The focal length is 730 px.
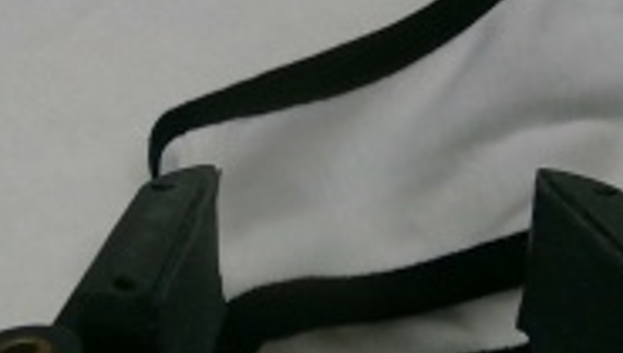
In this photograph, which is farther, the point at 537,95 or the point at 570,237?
the point at 537,95

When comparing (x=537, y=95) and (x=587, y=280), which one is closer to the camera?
(x=587, y=280)

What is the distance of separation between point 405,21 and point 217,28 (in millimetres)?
41

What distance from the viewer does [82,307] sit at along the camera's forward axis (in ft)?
0.224

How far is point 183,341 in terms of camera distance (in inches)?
3.01

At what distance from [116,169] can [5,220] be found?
0.022 meters

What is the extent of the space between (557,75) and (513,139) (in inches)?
0.77

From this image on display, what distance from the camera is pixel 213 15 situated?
16.0cm

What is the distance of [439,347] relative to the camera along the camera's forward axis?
123mm

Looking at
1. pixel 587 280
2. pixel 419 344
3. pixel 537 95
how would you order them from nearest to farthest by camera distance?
pixel 587 280, pixel 419 344, pixel 537 95

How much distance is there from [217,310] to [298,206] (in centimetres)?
4.5

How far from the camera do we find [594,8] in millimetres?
161

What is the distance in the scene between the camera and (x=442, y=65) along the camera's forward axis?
0.500 ft

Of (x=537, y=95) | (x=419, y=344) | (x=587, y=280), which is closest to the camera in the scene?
(x=587, y=280)

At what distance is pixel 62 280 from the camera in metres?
0.130

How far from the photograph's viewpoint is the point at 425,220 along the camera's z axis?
5.30 inches

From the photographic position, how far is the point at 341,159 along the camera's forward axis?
14.1 centimetres

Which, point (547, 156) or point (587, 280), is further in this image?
point (547, 156)

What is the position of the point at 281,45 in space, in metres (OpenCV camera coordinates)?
(-0.006, -0.028, 0.155)

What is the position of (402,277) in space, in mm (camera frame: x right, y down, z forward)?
(16, 18, 127)

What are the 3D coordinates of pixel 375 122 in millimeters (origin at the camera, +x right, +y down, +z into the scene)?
(13, -11, 145)
